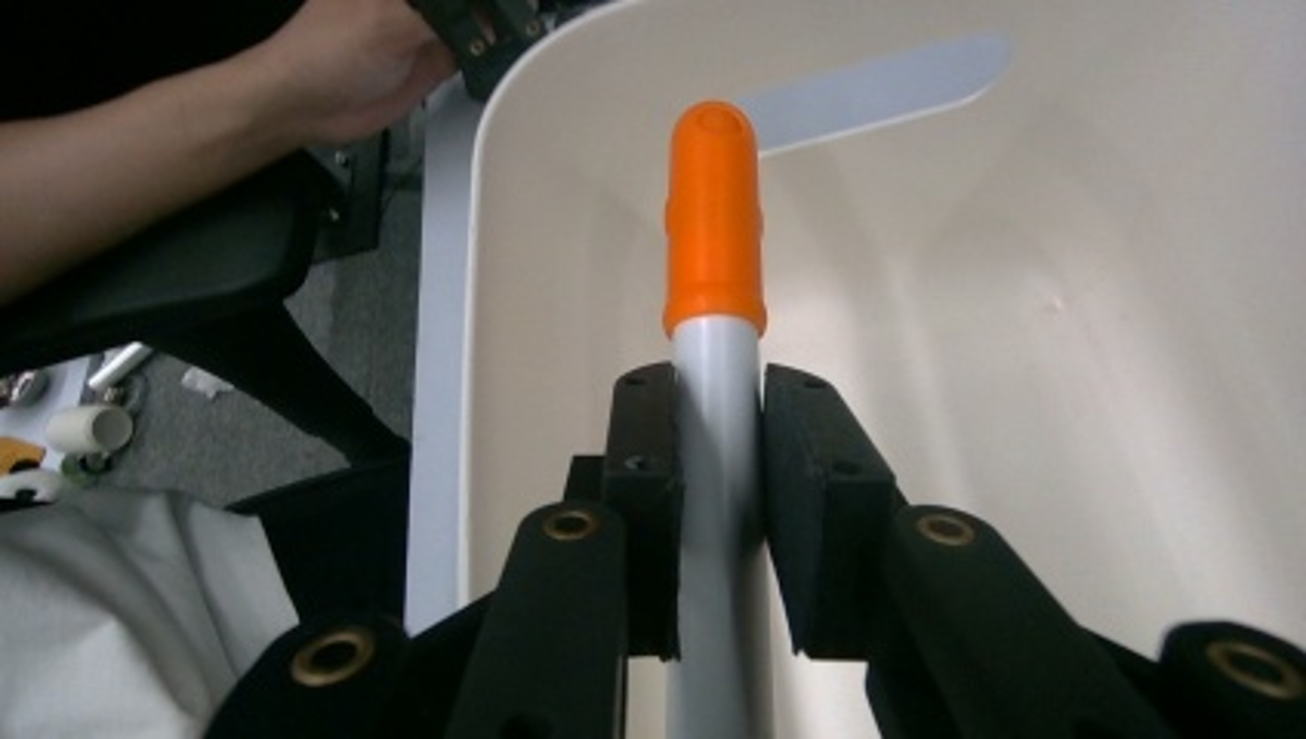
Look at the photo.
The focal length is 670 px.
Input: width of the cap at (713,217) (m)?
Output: Close to 0.017 m.
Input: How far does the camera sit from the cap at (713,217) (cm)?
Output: 11.5 cm, roughly.
